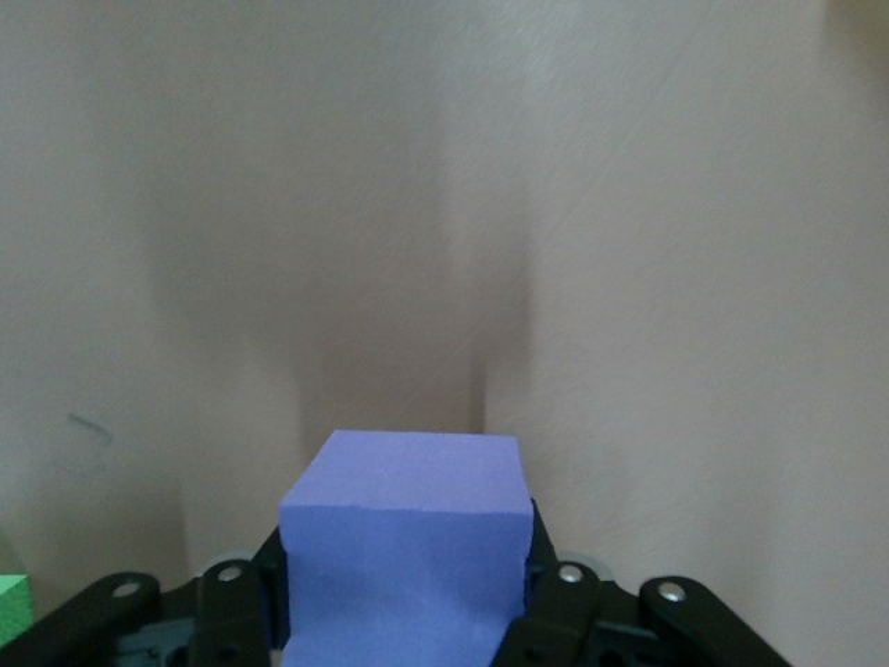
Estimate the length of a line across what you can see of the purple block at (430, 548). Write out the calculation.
True size ≈ 5.6 cm
Edges: (285, 548), (528, 548)
Apparent size = 528 - 285 = 243 px
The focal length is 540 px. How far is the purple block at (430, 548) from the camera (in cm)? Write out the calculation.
Depth = focal length × true size / apparent size = 540 × 5.6 / 243 = 12.4 cm
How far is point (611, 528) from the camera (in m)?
0.22
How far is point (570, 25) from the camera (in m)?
0.20
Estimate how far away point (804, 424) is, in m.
0.21
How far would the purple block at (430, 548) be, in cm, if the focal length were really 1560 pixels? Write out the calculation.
Depth = focal length × true size / apparent size = 1560 × 5.6 / 243 = 36.0 cm
